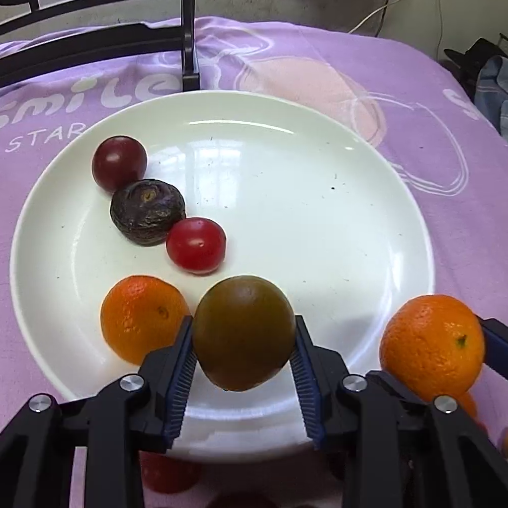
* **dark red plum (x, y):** (119, 163)
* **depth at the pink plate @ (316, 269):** can't see any pink plate
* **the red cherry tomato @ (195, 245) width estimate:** 32 millimetres
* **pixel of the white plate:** (347, 240)
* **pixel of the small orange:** (141, 317)
